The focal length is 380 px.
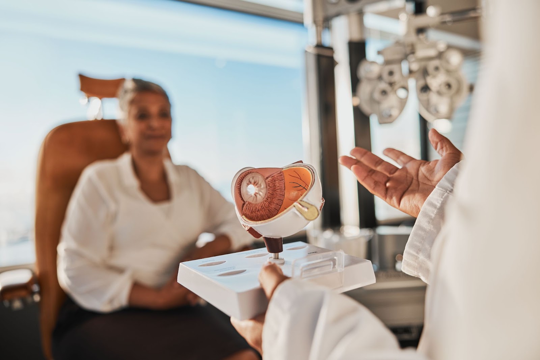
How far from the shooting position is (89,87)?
1.17m

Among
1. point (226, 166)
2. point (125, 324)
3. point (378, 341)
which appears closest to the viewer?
point (378, 341)

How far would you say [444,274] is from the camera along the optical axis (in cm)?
28

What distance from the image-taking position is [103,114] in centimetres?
125

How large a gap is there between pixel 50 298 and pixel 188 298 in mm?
424

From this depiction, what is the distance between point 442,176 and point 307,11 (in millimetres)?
956

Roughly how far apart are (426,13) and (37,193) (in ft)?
4.39

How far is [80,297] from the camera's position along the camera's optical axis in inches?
38.0

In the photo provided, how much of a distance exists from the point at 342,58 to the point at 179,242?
3.04 feet

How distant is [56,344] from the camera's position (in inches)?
40.3

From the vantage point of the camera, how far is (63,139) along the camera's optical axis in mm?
1112

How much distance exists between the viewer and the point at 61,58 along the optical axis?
130 cm

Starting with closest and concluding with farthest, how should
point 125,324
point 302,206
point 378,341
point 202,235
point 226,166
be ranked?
point 378,341 → point 302,206 → point 125,324 → point 202,235 → point 226,166

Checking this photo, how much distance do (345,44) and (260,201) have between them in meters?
1.21

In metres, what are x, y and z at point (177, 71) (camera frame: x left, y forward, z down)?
(0.36, 1.50, -0.43)

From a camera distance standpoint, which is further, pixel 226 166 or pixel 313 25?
pixel 226 166

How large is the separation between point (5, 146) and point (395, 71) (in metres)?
1.22

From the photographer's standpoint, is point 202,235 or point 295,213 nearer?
point 295,213

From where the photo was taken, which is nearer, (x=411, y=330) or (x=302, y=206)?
(x=302, y=206)

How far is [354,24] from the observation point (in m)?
1.45

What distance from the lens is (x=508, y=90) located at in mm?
228

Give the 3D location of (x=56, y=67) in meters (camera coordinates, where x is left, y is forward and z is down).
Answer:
(0.72, 1.29, -0.38)

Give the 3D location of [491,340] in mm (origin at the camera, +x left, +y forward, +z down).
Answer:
(-149, 258, 109)
